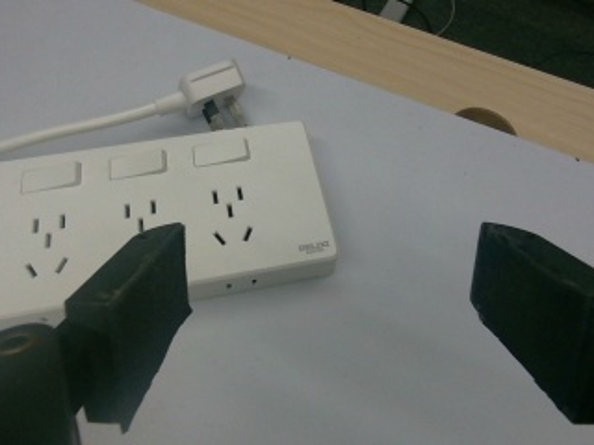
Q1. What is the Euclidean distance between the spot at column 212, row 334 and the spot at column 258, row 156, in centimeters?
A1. ~9.5 centimeters

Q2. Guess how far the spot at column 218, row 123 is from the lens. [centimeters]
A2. ~24.0 centimeters

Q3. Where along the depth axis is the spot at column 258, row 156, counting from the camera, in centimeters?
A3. ~21.7 centimeters

